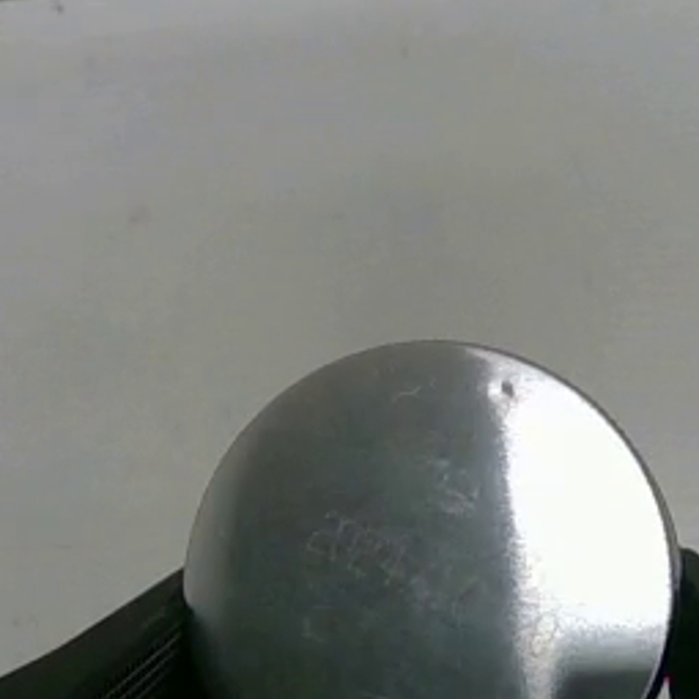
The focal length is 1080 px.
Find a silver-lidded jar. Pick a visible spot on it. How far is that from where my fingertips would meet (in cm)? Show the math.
Where the fingertips would meet: pixel (445, 580), depth ≈ 14.9 cm
Silver-lidded jar: pixel (409, 527), depth ≈ 12.5 cm
Forward = object depth - fingertip depth = 12.5 - 14.9 = -2.4 cm
Right of the fingertips ≈ -0.3 cm
Down from the fingertips ≈ -0.9 cm
Straight-line distance = √(forward² + right² + down²) = √((-2.4)² + (-0.3)² + (-0.9)²) = 2.6 cm
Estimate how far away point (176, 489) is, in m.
0.295
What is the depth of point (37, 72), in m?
0.339
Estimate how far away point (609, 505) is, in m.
0.124
